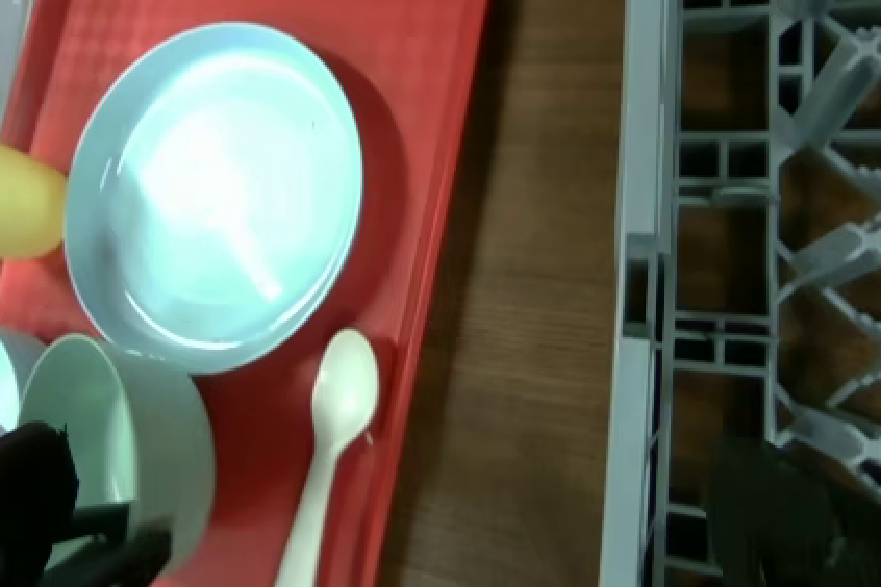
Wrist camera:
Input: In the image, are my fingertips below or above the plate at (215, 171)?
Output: In the image, the fingertips are below the plate at (215, 171).
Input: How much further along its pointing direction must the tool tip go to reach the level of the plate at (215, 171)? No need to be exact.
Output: The plate at (215, 171) lies ahead of the gripper tips, along the gripper axis, by 11 in.
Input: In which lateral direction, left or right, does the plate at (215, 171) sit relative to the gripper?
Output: The plate at (215, 171) is positioned to the gripper's left.
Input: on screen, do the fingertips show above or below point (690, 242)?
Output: In the photo, the fingertips are below point (690, 242).
